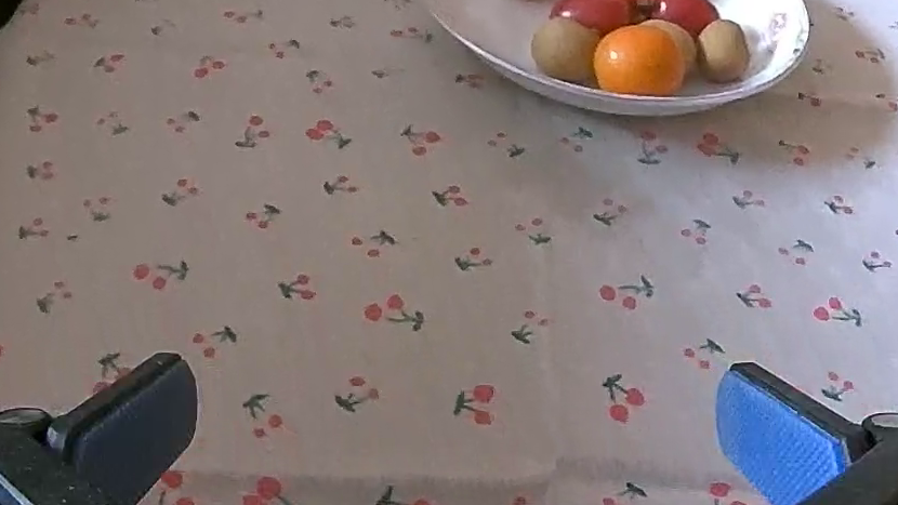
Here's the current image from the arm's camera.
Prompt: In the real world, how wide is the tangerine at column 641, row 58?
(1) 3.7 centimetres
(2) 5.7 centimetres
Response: (1)

